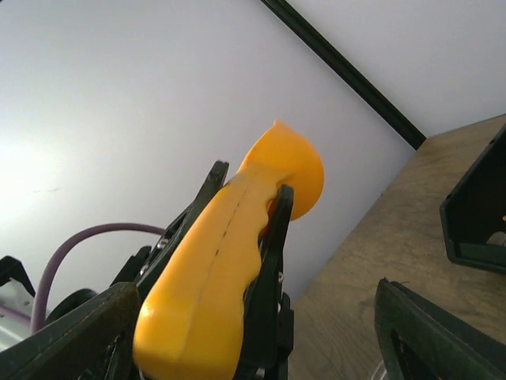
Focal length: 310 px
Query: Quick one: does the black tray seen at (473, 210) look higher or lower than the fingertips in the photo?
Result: higher
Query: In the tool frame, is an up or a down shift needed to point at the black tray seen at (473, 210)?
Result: down
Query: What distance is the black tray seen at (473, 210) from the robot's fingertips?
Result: 37.2 cm
